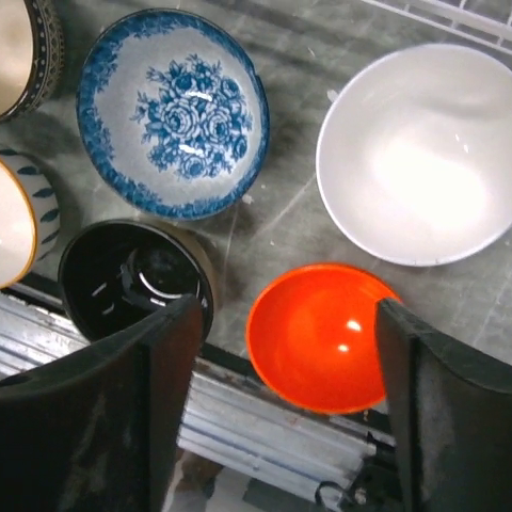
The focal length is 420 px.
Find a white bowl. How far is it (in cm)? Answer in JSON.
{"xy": [429, 146], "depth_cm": 26.3}
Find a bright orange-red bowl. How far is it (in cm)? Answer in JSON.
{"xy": [310, 338], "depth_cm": 31.3}
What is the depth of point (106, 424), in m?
0.079
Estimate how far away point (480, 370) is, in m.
0.079
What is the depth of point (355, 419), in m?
0.379
